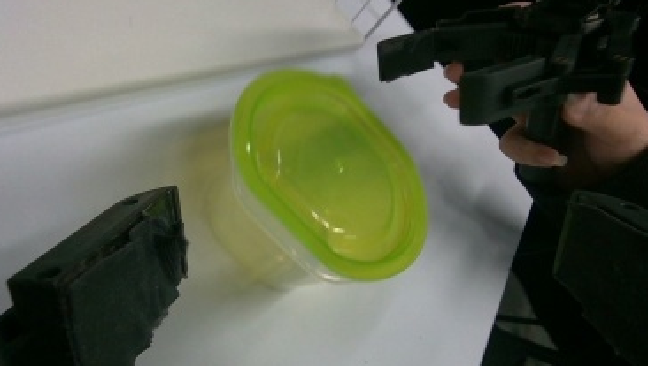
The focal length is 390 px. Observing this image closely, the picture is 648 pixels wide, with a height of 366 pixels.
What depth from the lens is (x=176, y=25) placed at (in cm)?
22.4

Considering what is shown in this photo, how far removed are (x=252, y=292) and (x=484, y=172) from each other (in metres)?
0.33

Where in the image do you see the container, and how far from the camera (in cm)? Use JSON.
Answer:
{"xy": [328, 177], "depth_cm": 16.2}

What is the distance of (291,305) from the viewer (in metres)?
0.19

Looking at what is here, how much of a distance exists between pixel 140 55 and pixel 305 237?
0.14 m

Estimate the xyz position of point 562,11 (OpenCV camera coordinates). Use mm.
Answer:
(138, -100, 219)

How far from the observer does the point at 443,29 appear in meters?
0.24

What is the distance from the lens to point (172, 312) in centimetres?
15.7

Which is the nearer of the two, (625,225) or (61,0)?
(625,225)

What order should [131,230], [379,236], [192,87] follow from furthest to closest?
[192,87] > [379,236] > [131,230]

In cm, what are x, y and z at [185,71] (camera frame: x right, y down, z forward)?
(-7.5, -6.0, 21.1)

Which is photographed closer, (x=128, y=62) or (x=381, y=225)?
(x=381, y=225)

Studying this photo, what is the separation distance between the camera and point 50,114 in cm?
16.6

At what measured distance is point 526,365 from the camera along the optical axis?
35.4cm

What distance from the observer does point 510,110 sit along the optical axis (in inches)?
7.03

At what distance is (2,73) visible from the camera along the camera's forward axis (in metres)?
0.15

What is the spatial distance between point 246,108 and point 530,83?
0.13 meters

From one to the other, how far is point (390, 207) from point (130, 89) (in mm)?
137
